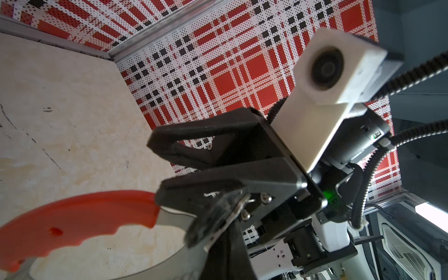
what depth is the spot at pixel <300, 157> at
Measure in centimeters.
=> 12.3 centimeters
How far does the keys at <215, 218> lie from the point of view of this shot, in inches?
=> 3.2 inches
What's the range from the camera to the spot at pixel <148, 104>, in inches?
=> 25.8 inches
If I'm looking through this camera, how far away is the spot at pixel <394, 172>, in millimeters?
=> 734 millimeters
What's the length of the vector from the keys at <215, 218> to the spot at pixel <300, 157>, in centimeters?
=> 8.0 centimeters
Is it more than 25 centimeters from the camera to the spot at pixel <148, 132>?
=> Yes
